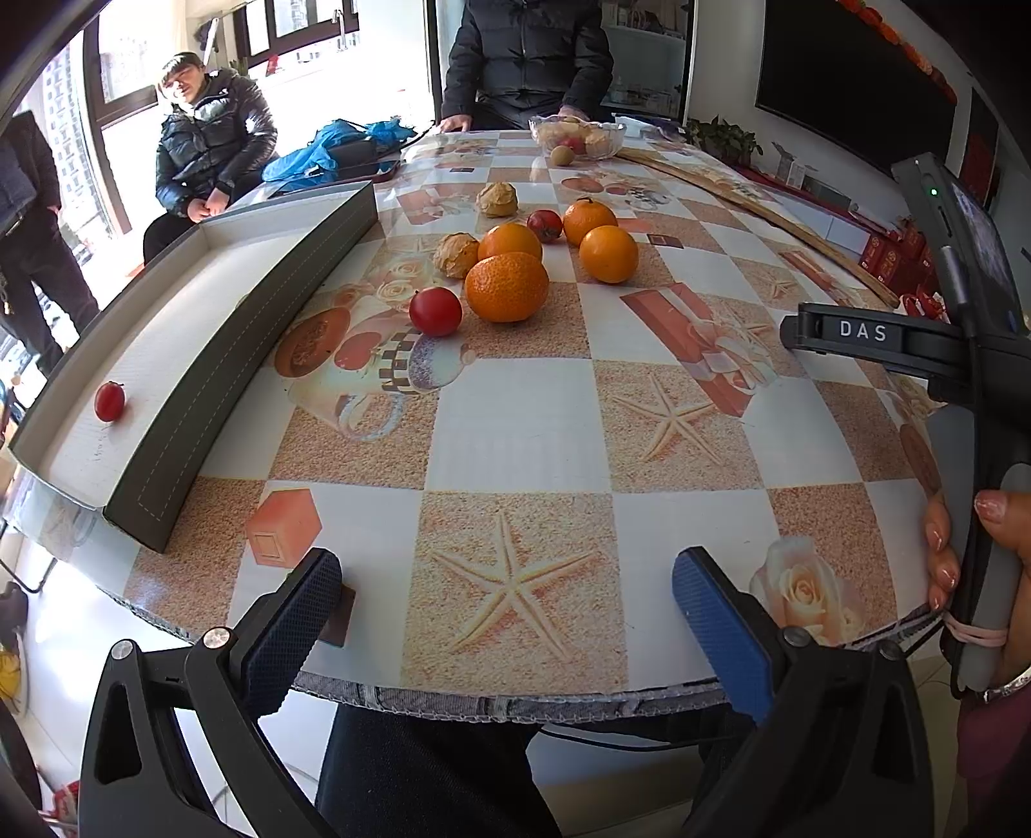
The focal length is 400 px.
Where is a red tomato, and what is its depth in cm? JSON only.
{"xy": [435, 311], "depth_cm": 16.5}
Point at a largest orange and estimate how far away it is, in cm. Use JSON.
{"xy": [506, 287], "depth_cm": 16.0}
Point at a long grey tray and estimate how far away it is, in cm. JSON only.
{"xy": [194, 387], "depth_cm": 12.4}
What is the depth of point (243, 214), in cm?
26.5
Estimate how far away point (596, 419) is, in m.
0.148
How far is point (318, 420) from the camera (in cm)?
14.8
